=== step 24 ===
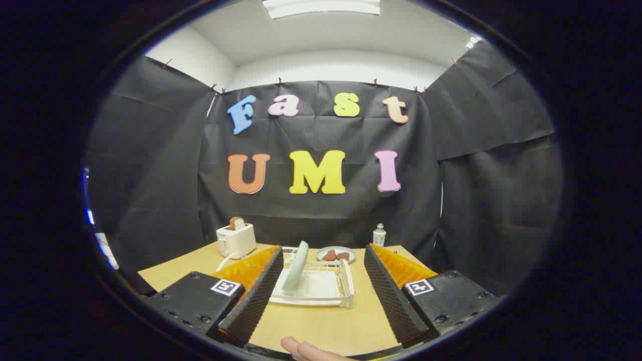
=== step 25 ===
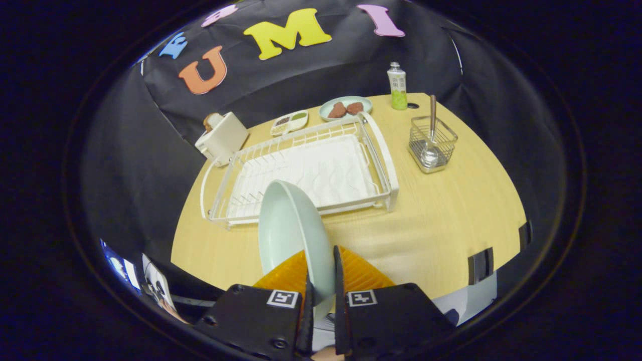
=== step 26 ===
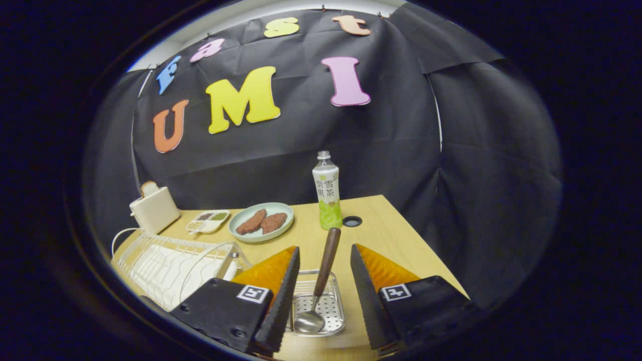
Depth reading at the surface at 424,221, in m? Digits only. 0.752
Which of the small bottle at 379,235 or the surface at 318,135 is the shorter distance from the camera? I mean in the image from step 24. small bottle at 379,235
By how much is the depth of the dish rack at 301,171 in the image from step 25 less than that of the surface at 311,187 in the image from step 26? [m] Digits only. 0.259
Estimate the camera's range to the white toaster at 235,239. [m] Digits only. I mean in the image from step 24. 0.615
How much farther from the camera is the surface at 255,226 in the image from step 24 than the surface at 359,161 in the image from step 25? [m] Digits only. 0.593
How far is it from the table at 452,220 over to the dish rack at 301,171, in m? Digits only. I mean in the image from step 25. 0.365
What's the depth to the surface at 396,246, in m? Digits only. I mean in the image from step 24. 0.842
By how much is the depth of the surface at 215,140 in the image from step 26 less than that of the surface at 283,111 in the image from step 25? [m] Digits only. 0.177
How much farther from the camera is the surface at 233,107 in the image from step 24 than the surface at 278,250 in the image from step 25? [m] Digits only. 0.784
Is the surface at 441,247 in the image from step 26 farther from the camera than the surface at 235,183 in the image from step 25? Yes.
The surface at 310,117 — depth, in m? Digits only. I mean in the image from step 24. 1.030
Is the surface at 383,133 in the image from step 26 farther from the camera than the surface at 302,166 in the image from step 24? No.
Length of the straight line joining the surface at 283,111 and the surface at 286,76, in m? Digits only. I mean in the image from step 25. 0.224
